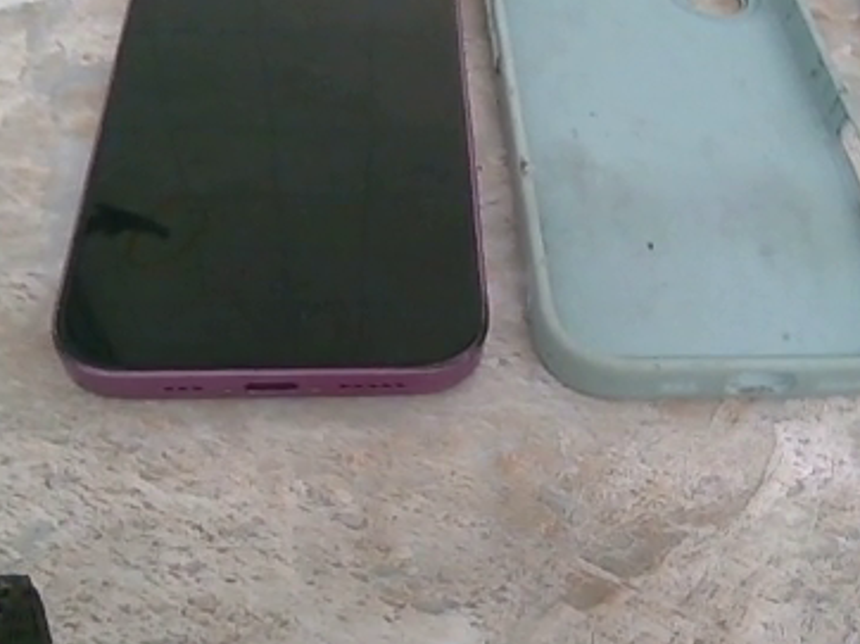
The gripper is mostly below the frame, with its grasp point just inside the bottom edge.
Question: Going 15cm along the direction the fingers point: short of the phone at pixel <274, 241> still? Return a boolean.
Answer: false

Question: For alignment with the phone at pixel <274, 241>, what lateral step should the arm take? (Unit: cm) Round it. Digits only. Use signs: + is left.
Answer: 4

